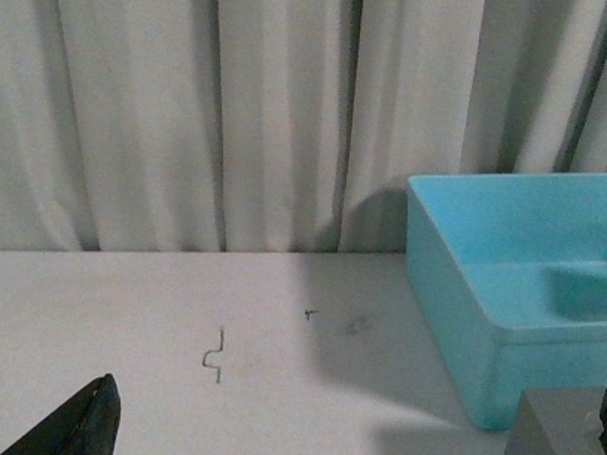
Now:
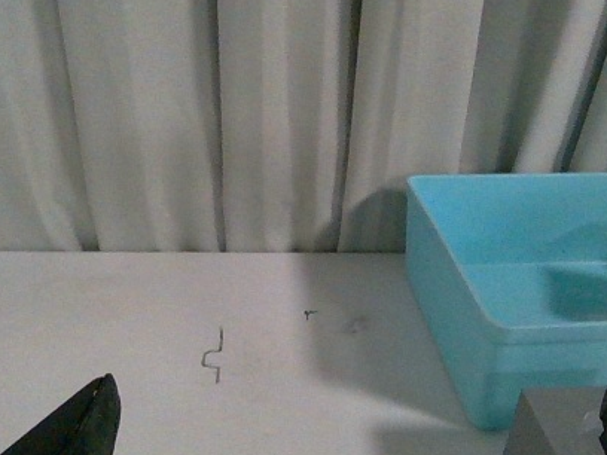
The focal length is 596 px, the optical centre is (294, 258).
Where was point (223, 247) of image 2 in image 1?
[224, 247]
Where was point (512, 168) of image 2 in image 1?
[513, 168]
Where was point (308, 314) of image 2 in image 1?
[309, 314]
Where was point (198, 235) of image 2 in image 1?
[199, 235]
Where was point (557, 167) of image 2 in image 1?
[557, 167]
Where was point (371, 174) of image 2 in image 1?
[371, 174]
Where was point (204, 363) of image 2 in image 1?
[205, 363]
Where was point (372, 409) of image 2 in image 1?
[373, 410]
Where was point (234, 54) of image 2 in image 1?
[235, 53]
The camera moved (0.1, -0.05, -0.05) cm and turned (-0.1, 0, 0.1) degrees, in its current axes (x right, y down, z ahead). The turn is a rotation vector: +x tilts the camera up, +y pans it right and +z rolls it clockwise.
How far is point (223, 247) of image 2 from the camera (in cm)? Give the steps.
Same point in image 1: (224, 247)
Lens distortion: small
Without the rotation = (224, 247) rotated by (0.1, 0, -0.1) degrees = (224, 246)
Disparity in x = 224 - 223 = 1 px, too small to triangulate
Estimated depth ≈ 63.8 cm
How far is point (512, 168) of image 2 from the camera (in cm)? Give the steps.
Same point in image 1: (513, 168)
Lens distortion: small
Without the rotation = (513, 168) rotated by (0.1, 0, -0.1) degrees = (513, 167)
Disparity in x = 513 - 512 = 1 px, too small to triangulate
Estimated depth ≈ 59.2 cm
